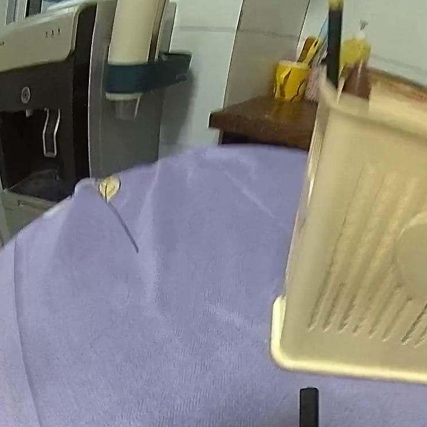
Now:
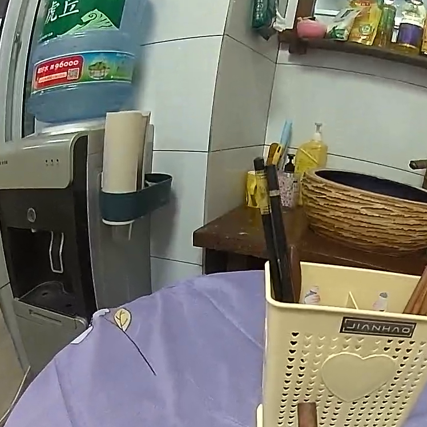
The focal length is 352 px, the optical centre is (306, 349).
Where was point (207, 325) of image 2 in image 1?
[215, 197]
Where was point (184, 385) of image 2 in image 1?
[174, 265]
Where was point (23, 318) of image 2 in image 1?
[11, 210]
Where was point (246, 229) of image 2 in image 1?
[271, 114]
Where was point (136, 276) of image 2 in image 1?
[141, 161]
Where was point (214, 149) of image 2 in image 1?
[244, 29]
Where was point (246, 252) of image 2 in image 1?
[269, 137]
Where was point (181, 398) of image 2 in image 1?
[167, 282]
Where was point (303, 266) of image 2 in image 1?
[373, 96]
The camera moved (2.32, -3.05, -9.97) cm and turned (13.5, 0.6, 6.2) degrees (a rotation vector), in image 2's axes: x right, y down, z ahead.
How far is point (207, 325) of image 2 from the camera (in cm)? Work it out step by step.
Same point in image 1: (215, 197)
Lens distortion: too large to triangulate
Estimated depth ≈ 44.2 cm
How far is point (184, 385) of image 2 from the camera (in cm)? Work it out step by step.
Same point in image 1: (174, 265)
Lens distortion: too large to triangulate
Estimated depth ≈ 35.2 cm
